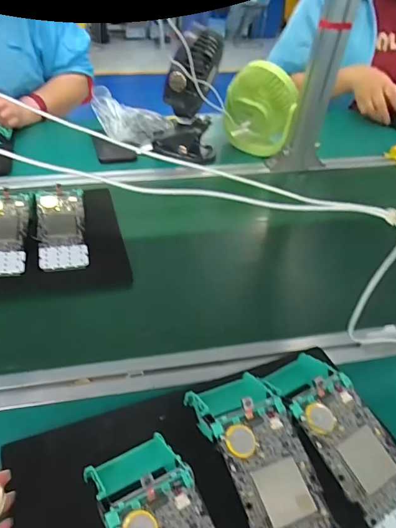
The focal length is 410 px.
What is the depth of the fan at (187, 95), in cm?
78.1
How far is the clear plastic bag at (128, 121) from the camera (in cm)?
86.8
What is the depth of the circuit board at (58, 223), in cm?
59.5
